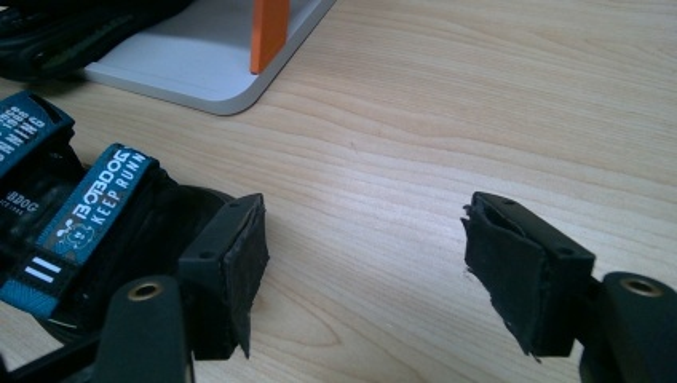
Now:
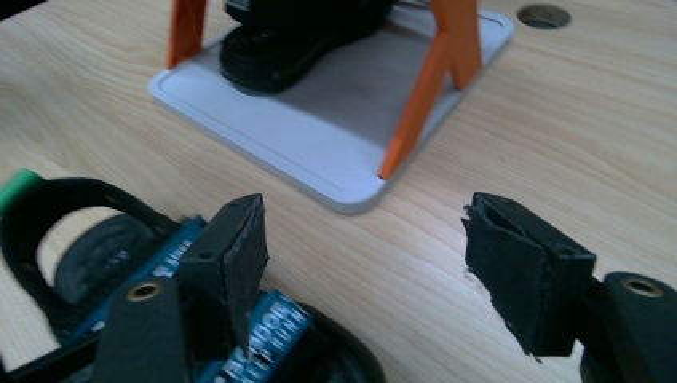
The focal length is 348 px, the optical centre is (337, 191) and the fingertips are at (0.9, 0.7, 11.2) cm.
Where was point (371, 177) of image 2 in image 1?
[245, 76]
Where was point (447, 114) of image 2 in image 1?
[320, 15]
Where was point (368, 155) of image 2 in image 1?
[241, 60]
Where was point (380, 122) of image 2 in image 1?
[243, 28]
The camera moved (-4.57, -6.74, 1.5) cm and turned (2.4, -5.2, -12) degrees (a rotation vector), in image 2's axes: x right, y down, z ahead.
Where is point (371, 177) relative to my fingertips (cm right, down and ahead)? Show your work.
Match in image 1: (245, 76)
Lens distortion: small
Corrected for the turn = (245, 76) rotated by (-2.4, 5.2, 12) degrees = (302, 81)
Disparity in y = 81 - 177 = -96 px
Pixels from centre = 81 - 191 = -110 px
Depth = (focal length * move down - pixels from centre * move ahead) / disparity = (348 * (-6.74) - (-110) * 1.5) / (-96) = (-2345.52 - (-165)) / (-96) = -2180.52 / (-96) = 22.7 cm
Right of the camera = (x - centre x) * depth / focal length = (371 - 337) * 22.7 / 348 = 2.2 cm
Down from the camera = (y - centre y) * depth / focal length = (177 - 191) * 22.7 / 348 = -0.9 cm
From the fingertips = (right, down, depth) - fingertips = (2.2, -0.9, 22.7) - (0.9, 0.7, 11.2) = (1.3, -1.6, 11.5) cm
Between the fingers? no
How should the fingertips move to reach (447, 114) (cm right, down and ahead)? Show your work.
Match in image 1: (320, 15)
Lens distortion: small
Corrected for the turn = (320, 15) rotated by (-2.4, 5.2, 12) degrees = (386, 36)
Disparity in y = 36 - 114 = -78 px
Pixels from centre = 36 - 191 = -155 px
Depth = (focal length * move down - pixels from centre * move ahead) / disparity = (348 * (-6.74) - (-155) * 1.5) / (-78) = (-2345.52 - (-232.5)) / (-78) = -2113.02 / (-78) = 27.1 cm
Right of the camera = (x - centre x) * depth / focal length = (447 - 337) * 27.1 / 348 = 8.6 cm
Down from the camera = (y - centre y) * depth / focal length = (114 - 191) * 27.1 / 348 = -6.0 cm
From the fingertips = (right, down, depth) - fingertips = (8.6, -6.0, 27.1) - (0.9, 0.7, 11.2) = (7.7, -6.7, 15.9) cm
Between the fingers? no
